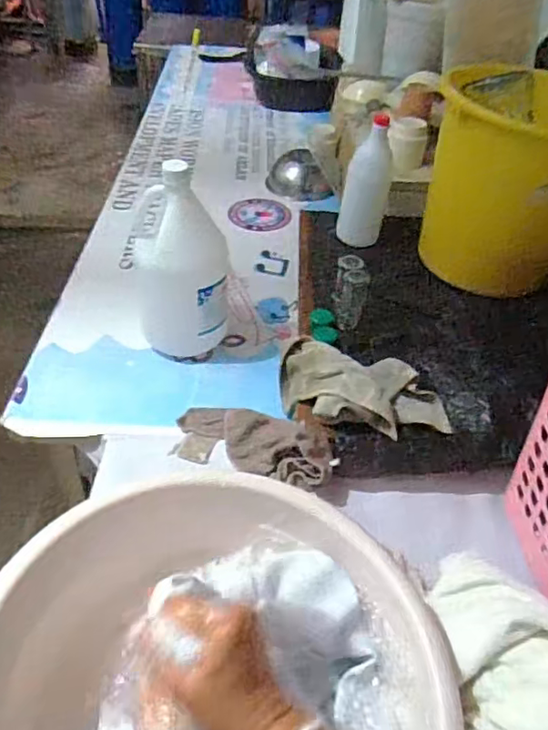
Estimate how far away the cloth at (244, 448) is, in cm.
83.1
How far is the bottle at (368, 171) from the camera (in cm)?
112.7
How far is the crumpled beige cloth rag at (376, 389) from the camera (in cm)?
84.9
